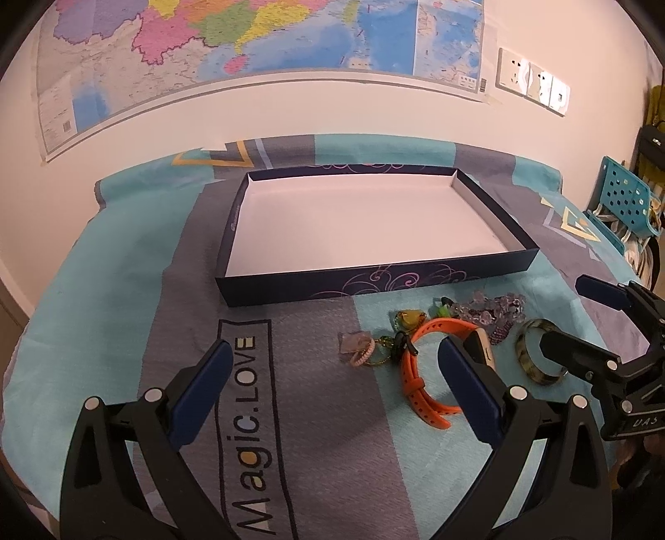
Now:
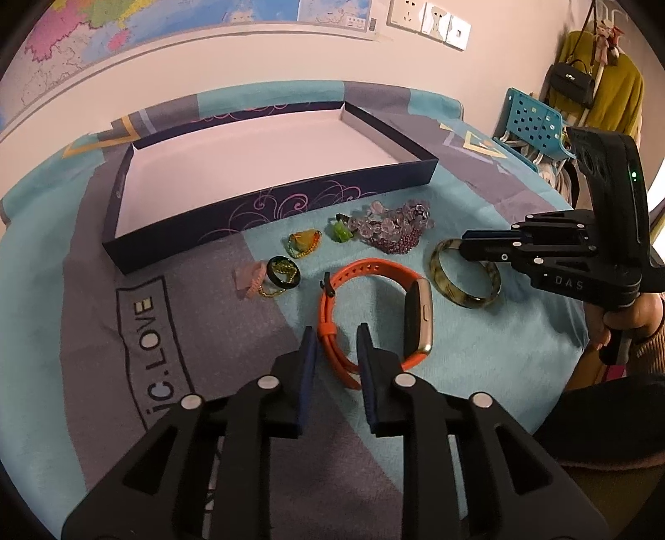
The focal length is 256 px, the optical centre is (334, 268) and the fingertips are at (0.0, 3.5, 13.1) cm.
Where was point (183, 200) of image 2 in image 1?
[298, 249]
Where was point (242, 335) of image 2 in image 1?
[337, 395]
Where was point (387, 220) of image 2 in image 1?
[486, 312]
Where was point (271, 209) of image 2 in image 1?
[384, 282]
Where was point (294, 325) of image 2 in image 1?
[385, 397]
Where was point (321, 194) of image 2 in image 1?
[431, 275]
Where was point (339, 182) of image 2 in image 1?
[450, 266]
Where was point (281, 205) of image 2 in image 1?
[394, 280]
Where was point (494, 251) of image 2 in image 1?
[581, 361]
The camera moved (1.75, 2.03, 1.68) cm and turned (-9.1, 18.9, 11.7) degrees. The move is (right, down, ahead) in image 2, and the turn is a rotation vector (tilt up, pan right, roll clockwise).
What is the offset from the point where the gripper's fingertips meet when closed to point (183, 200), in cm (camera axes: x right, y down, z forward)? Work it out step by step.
Same point in image 1: (298, 249)
Lens distortion: too large to triangulate
Depth by eye ≈ 18.6 cm
Right of the camera ≈ -12.9 cm
Down from the camera ≈ -5.8 cm
Offset = (right, down, depth) − fingertips = (-12.9, -5.8, 18.6) − (0.0, 3.5, 13.1) = (-12.9, -9.3, 5.5) cm
Between the fingers? no
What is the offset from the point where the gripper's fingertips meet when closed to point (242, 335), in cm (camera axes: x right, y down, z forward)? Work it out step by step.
Same point in image 1: (337, 395)
Lens distortion: too large to triangulate
Depth by eye ≈ 12.9 cm
Right of the camera ≈ -5.0 cm
Down from the camera ≈ 3.6 cm
Offset = (right, down, depth) − fingertips = (-5.0, 3.6, 12.9) − (0.0, 3.5, 13.1) = (-5.0, 0.1, -0.2) cm
Between the fingers? maybe
